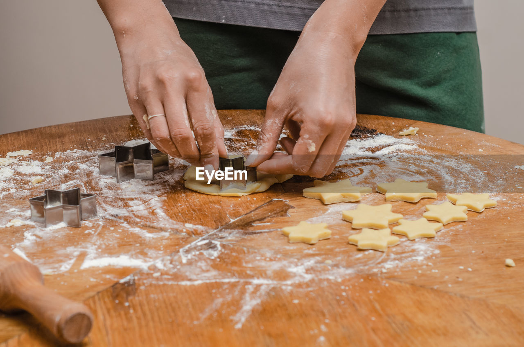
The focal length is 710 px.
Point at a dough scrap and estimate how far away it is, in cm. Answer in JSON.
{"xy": [232, 192], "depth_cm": 76.9}
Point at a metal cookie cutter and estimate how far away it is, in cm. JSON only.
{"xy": [133, 162], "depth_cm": 81.2}
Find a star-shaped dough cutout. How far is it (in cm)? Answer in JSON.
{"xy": [335, 191], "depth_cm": 75.5}
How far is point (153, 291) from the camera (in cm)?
59.0
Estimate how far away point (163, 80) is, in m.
0.74
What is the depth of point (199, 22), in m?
1.00
